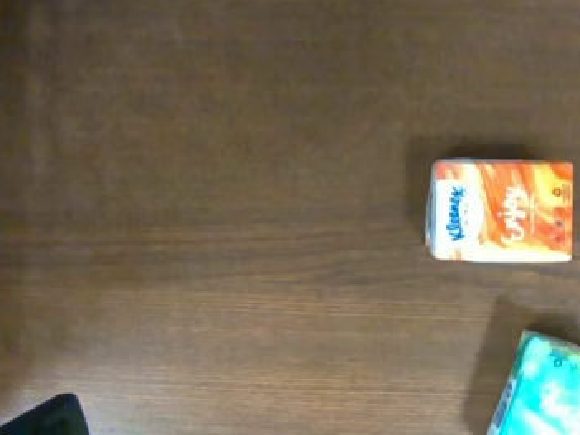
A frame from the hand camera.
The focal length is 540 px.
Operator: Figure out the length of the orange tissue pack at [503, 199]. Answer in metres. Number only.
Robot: 0.077
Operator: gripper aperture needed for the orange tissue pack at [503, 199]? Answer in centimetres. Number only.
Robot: 5.5
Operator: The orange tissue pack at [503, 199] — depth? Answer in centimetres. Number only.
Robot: 29.0
